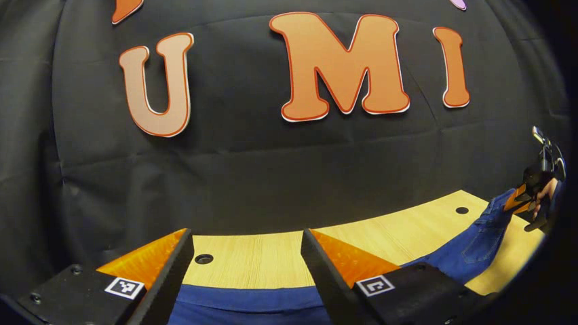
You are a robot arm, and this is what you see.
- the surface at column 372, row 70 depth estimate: 21 inches
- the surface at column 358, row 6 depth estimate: 19 inches
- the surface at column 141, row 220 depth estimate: 25 inches
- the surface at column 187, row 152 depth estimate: 23 inches
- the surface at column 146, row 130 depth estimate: 22 inches
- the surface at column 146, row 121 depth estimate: 21 inches
